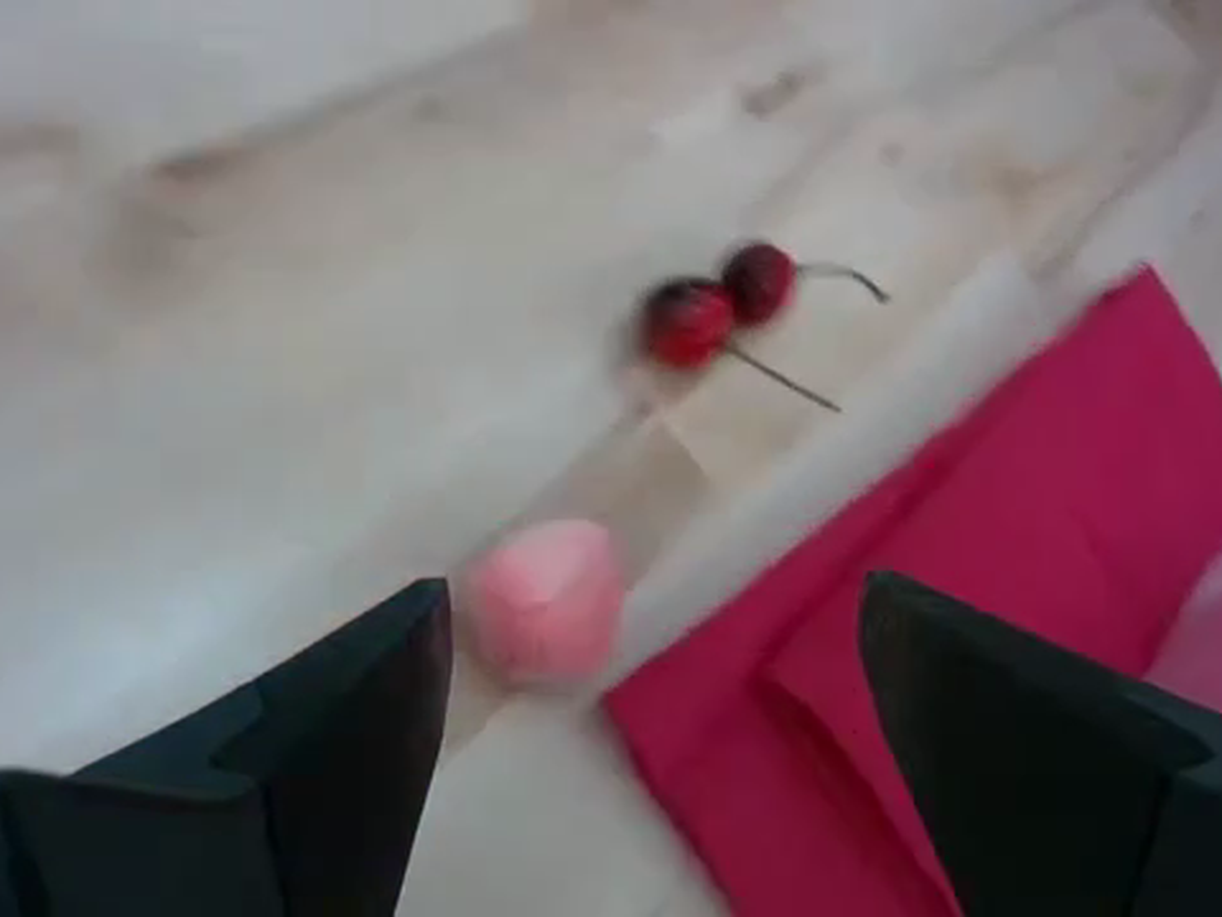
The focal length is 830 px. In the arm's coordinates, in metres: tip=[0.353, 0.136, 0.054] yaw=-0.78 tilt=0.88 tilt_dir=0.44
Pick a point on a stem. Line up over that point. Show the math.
Stem: pixel (734, 347)
Going straight down, the gripper lands at: (531, 682)
Error right in the image ≈ 0.054 m
Error up in the image ≈ 0.090 m
Image right, in the arm's axes = (cos(yaw), sin(yaw)) = (cos(-0.78), sin(-0.78)) = (0.711, -0.703)
Image up, in the arm's axes = (-sin(yaw), cos(yaw)) = (0.703, 0.711)
Move = error right · image right + error up · image up = 0.054 · (0.711, -0.703) + 0.090 · (0.703, 0.711) = (0.102, 0.026) m
Goal = tip + move = (0.353, 0.136) + (0.102, 0.026) = (0.455, 0.162) m
Length of the move = √(0.102² + 0.026²) = 0.105 m
Lined up before the move (within 0.02 m)? 0.105 ≥ 0.02, so no
